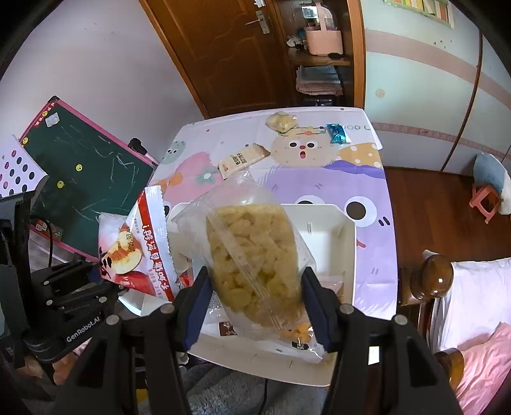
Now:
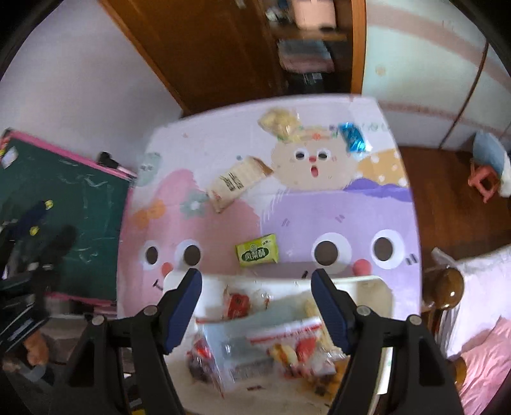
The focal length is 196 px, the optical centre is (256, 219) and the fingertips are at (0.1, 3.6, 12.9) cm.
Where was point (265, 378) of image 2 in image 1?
[236, 316]
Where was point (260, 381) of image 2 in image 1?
[231, 318]
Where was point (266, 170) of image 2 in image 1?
[265, 153]
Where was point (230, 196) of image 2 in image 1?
[235, 168]
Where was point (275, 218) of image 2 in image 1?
[267, 184]
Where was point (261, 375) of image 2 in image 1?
[231, 311]
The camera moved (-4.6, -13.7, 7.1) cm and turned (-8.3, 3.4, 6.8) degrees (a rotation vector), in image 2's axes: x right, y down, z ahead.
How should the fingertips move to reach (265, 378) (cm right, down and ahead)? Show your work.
Same point in image 1: (236, 316)
Lens distortion: too large to triangulate
Estimated depth ≈ 21.9 cm
Right of the camera ≈ 1.5 cm
Down from the camera ≈ 23.5 cm
From the fingertips = (right, down, depth) - fingertips = (1.5, 23.5, 21.9) - (0.1, 3.6, 12.9) = (1.4, 19.9, 9.0) cm
Between the fingers? no
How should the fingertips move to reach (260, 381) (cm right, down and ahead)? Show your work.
Same point in image 1: (231, 318)
Lens distortion: too large to triangulate
Estimated depth ≈ 21.7 cm
Right of the camera ≈ 0.7 cm
Down from the camera ≈ 24.2 cm
From the fingertips = (right, down, depth) - fingertips = (0.7, 24.2, 21.7) - (0.1, 3.6, 12.9) = (0.6, 20.6, 8.8) cm
Between the fingers? no
